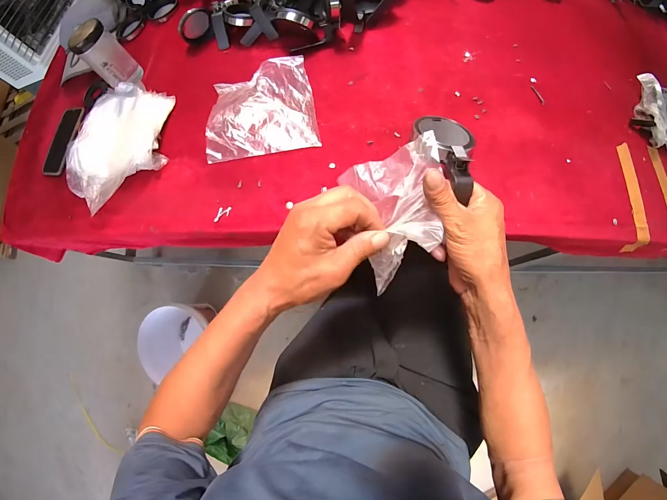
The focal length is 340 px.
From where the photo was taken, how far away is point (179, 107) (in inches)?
18.93

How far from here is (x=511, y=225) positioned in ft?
1.371

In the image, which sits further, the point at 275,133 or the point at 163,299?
the point at 163,299

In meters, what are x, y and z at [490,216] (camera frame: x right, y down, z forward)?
(0.149, -0.033, 0.300)

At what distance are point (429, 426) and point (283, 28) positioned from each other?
2.079 feet

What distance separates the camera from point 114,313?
1343 millimetres

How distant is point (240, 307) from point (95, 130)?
1.453ft

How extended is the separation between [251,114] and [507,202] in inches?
14.92

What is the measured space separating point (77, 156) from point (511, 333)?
0.676m

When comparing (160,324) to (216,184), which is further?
(160,324)

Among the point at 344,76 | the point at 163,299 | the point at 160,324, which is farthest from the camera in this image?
the point at 163,299

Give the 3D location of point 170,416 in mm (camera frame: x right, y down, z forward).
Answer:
(-180, 184, 315)

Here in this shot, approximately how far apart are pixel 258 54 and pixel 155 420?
554 millimetres

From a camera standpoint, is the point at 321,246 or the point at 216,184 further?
the point at 216,184

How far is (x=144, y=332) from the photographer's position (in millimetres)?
926

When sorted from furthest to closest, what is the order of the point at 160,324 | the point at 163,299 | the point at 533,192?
1. the point at 163,299
2. the point at 160,324
3. the point at 533,192

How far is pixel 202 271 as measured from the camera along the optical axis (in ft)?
4.047

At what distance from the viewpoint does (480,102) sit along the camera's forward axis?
1.457 feet

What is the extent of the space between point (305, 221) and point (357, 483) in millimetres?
251

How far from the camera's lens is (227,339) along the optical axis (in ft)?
1.038

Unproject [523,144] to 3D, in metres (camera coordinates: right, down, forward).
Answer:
(0.278, -0.157, 0.429)

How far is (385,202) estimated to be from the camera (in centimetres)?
34.7

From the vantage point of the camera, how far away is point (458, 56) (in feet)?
1.516
